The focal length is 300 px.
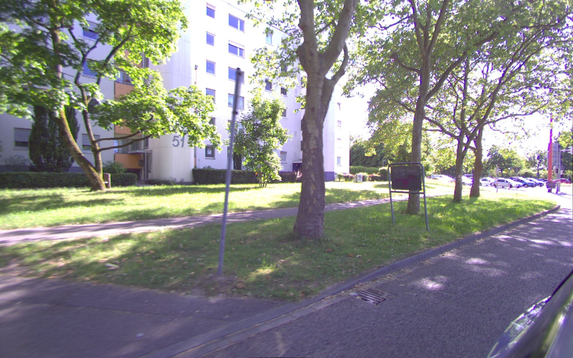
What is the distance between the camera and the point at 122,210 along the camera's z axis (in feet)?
29.5

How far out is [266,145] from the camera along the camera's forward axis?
20155 millimetres

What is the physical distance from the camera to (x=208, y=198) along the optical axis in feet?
43.0

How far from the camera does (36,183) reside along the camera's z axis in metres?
16.5

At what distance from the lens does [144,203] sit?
35.2 ft

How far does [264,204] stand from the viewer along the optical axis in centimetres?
1233

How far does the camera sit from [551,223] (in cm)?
1016

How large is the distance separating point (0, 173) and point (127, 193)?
27.3ft

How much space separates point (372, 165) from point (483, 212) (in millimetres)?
52731

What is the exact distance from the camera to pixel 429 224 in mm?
7250

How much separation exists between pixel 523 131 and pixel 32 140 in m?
36.1

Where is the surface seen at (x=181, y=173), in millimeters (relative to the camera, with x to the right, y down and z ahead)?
(-7975, -169, 23387)

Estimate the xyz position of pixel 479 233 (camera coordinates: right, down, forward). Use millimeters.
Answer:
(4968, 1404, 7464)

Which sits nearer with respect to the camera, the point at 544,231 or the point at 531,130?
the point at 544,231

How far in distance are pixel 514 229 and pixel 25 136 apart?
26841 millimetres

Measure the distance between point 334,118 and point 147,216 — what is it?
32300 millimetres

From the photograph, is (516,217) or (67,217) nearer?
(67,217)

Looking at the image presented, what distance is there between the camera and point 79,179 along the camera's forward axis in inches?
698

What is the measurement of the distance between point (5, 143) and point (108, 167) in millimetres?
6532

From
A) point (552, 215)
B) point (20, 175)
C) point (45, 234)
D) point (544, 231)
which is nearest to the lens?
point (45, 234)

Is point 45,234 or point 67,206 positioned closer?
point 45,234

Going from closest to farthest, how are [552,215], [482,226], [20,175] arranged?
[482,226] < [552,215] < [20,175]

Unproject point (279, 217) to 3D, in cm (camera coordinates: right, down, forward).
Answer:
(-10, 119, 865)
